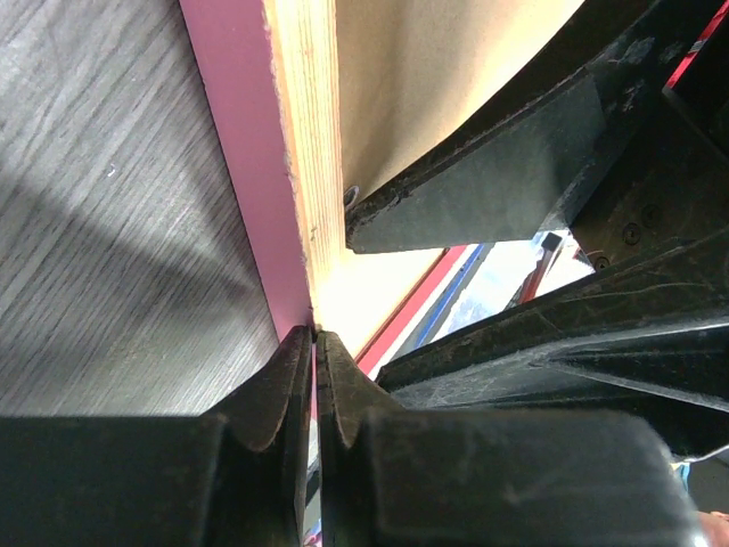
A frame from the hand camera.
1. The spot at pixel (670, 113) is how far from the camera? I need it in millimeters. Roughly is fine.
131 mm.
2. How far is the spot at pixel (26, 305) from me, looking through this camera? I need it in millimeters. Roughly is fine.
79 mm.
3. What's the depth to the spot at pixel (6, 400)? I need it in millimeters. Roughly is fine.
85 mm.
4. When you look at this photo, can you tell me which of the two, the spot at pixel (235, 86) or the spot at pixel (486, 217), is positioned farther away from the camera that took it?
The spot at pixel (486, 217).
5. Depth reading at the spot at pixel (84, 204)? I need it in millimeters. Roughly is fine.
79 mm.
6. Let me know the depth of the spot at pixel (56, 98). I need it in millimeters. Roughly is fine.
67 mm.
7. Estimate the distance that separates the spot at pixel (26, 305) and the spot at pixel (56, 98). I need it in millimeters. Roughly is fine.
36 mm.
